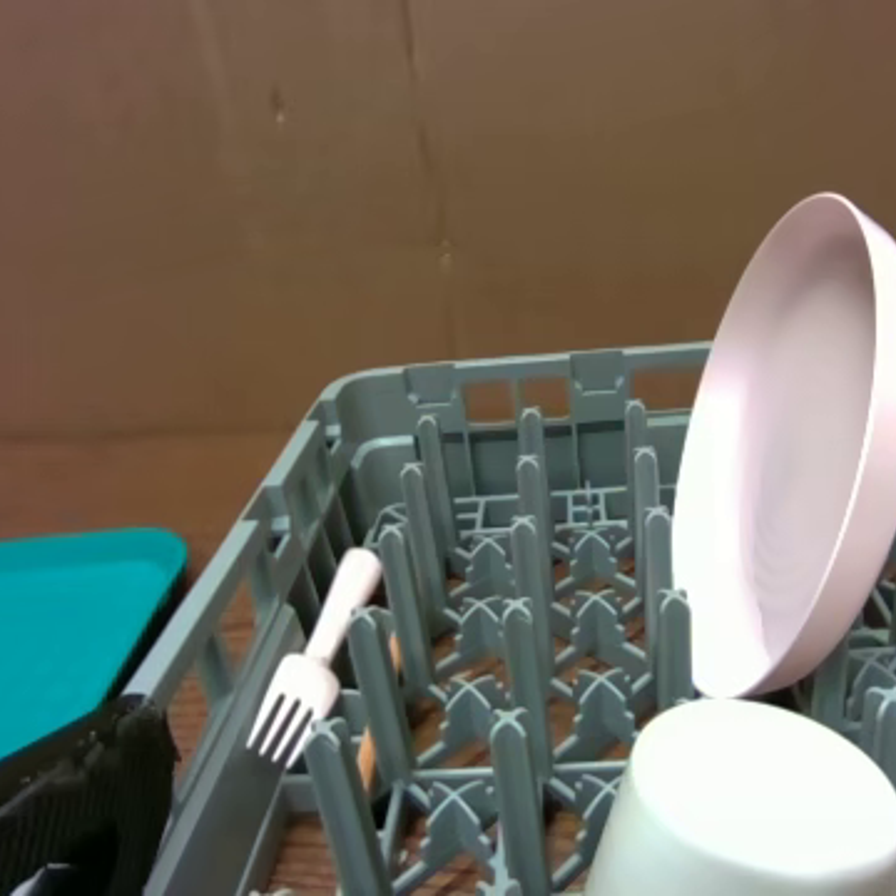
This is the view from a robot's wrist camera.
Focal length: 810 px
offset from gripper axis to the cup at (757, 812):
right 4.1 cm, down 5.9 cm
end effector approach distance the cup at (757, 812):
4.1 cm
